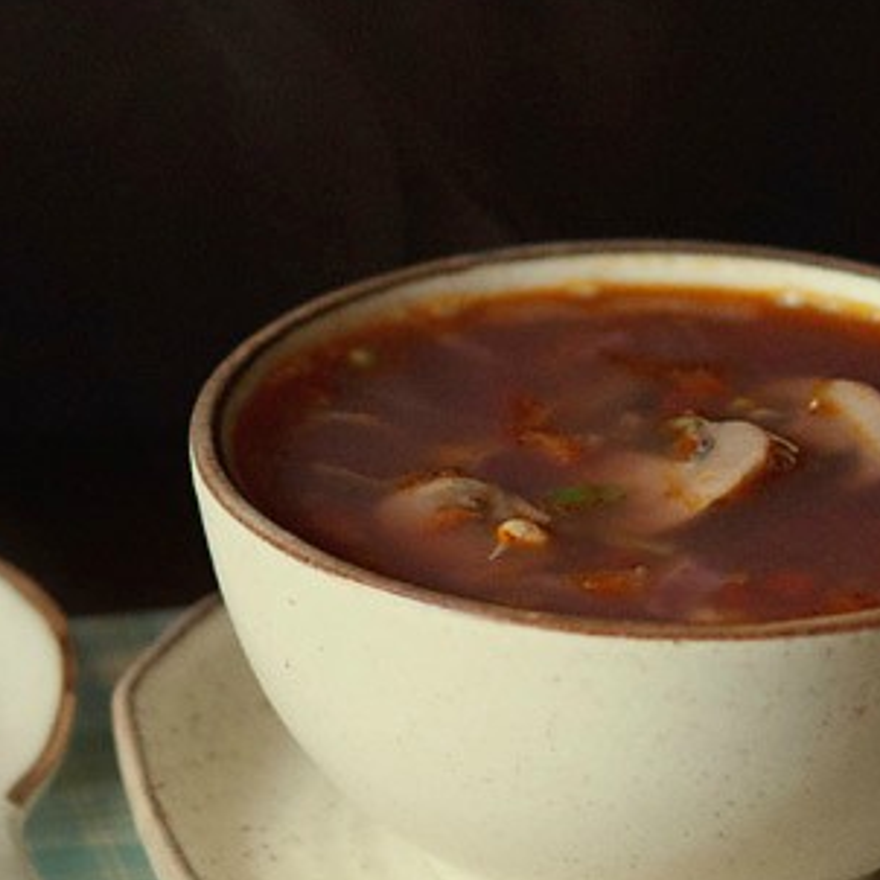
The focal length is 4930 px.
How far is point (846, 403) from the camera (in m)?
0.660
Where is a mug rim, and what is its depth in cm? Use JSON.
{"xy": [558, 622], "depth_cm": 59.6}
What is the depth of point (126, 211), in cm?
83.3
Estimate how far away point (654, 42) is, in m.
0.839
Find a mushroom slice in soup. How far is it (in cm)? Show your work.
Pixel: (694, 470)
Endpoints: (622, 499), (782, 438)
Apparent span = √((782 - 622)² + (499 - 438)²) = 171 px
Actual span ≈ 2.2 cm
Distance = focal length · actual span / apparent span = 4930 · 2.2 / 171 = 63.4 cm
